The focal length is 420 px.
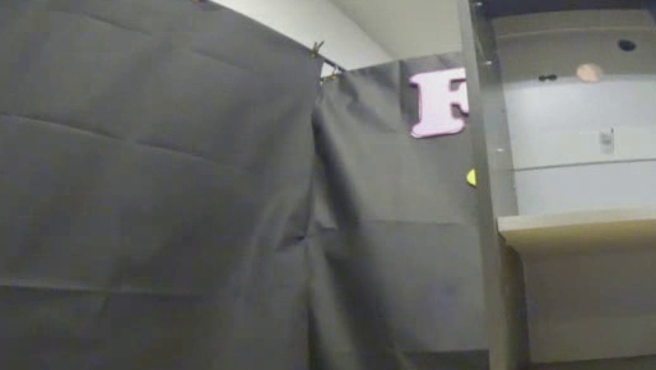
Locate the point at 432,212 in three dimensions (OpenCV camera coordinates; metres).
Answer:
(0.289, 0.084, 1.106)

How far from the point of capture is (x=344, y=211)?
120.3cm

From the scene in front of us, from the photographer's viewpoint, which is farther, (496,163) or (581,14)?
(581,14)

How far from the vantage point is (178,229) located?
1000 mm

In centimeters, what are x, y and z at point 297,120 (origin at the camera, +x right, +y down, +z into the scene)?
(-11.9, -26.4, 146.3)

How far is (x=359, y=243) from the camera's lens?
3.753 feet

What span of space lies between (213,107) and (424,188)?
2.302 feet

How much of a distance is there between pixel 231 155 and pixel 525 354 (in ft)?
3.249

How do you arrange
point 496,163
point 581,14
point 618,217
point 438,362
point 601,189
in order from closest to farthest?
point 618,217
point 496,163
point 601,189
point 581,14
point 438,362

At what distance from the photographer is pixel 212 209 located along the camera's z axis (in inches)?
42.92

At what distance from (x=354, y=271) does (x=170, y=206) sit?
0.551m

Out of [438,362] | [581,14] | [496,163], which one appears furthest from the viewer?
[438,362]

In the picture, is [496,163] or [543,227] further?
[496,163]

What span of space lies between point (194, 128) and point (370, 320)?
798mm

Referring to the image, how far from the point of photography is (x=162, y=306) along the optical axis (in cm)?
89.0

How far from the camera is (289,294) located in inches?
43.61

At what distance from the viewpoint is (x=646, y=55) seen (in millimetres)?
621

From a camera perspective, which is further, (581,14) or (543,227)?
(581,14)

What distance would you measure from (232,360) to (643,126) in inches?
43.27

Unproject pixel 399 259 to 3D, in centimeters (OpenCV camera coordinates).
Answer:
(19.1, 22.8, 106.7)

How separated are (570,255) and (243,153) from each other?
0.970 meters

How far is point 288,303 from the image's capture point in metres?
1.094

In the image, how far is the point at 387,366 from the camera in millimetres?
975
